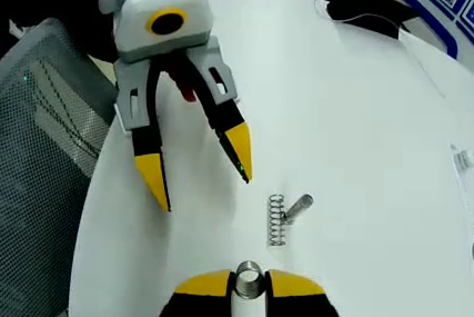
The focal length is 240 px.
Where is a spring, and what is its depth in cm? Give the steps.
Location: (276, 208)
Opposite edges: (276, 195), (276, 245)
Size in the image = 245 - 195 = 50 px
Real size ~ 5.2 cm
Depth = focal length * real size / size in the image = 240 * 5.2 / 50 = 25.0 cm
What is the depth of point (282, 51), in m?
0.373
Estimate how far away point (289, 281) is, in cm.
9.2
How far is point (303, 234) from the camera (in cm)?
23.4
